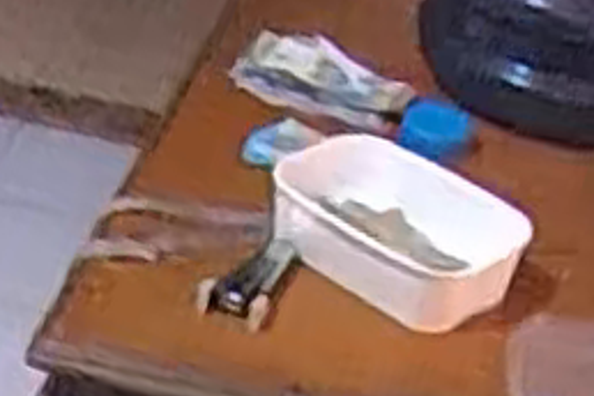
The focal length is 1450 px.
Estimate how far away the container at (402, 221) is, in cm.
97.7
